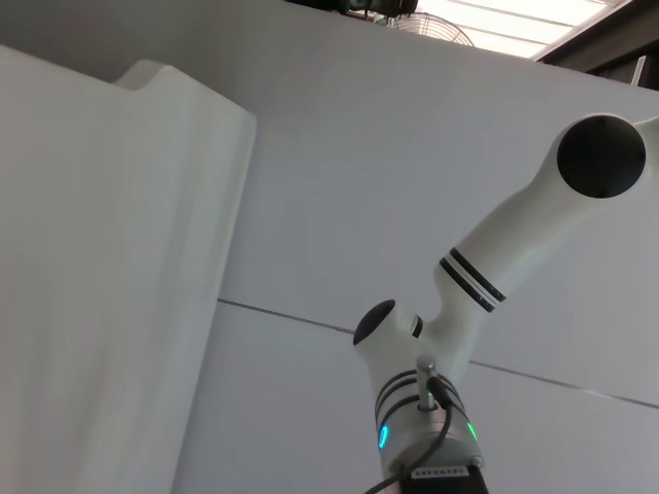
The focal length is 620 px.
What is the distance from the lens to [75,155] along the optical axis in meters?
0.292

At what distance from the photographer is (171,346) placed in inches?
23.25

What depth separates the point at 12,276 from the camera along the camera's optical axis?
0.264 meters

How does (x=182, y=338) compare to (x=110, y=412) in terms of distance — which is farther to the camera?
(x=182, y=338)

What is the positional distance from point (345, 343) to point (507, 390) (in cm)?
22.0

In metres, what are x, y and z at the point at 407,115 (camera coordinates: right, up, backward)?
(0.087, 0.163, -0.770)

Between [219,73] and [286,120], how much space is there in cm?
9.7

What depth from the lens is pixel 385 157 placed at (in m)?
0.778

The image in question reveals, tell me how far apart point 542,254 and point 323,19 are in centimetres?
43.3

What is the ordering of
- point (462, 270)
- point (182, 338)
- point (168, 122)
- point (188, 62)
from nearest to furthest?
point (168, 122) → point (462, 270) → point (182, 338) → point (188, 62)

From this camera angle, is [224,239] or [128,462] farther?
[224,239]

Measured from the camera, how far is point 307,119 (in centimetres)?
76.9

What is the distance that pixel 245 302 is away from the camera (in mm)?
806

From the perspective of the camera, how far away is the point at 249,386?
2.703 feet

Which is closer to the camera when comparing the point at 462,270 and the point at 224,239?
the point at 462,270

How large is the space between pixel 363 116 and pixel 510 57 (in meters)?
0.189

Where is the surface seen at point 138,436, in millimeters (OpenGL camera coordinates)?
(-175, -167, -554)

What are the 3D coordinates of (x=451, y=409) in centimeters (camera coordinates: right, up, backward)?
(7.6, -10.7, -41.7)

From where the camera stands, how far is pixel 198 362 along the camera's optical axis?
758mm

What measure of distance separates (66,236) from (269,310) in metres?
0.512

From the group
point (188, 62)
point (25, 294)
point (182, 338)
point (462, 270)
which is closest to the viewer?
point (25, 294)

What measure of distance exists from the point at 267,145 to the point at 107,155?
45.4 cm

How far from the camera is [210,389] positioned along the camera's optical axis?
82.4 cm
